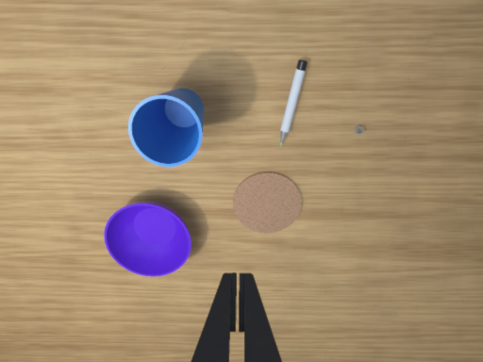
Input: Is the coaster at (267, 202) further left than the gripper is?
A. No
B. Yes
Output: A. No
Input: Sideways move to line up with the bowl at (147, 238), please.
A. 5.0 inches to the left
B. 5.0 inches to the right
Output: A. 5.0 inches to the left
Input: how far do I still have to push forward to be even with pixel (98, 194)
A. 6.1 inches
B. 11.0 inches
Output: B. 11.0 inches
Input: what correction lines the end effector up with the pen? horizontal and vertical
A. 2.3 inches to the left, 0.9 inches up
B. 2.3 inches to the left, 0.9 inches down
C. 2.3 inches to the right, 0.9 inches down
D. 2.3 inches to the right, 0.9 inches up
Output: D. 2.3 inches to the right, 0.9 inches up
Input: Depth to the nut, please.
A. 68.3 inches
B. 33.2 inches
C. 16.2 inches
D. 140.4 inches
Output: C. 16.2 inches
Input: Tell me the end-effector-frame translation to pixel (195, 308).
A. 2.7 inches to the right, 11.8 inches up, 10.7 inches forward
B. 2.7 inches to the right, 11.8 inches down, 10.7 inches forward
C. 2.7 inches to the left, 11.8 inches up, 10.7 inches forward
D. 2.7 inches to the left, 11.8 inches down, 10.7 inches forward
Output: D. 2.7 inches to the left, 11.8 inches down, 10.7 inches forward
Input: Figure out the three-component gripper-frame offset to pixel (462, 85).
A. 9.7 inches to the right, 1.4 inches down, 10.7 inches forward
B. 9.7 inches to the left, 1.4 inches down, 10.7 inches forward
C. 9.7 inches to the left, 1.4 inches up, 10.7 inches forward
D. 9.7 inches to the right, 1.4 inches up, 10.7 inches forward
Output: D. 9.7 inches to the right, 1.4 inches up, 10.7 inches forward
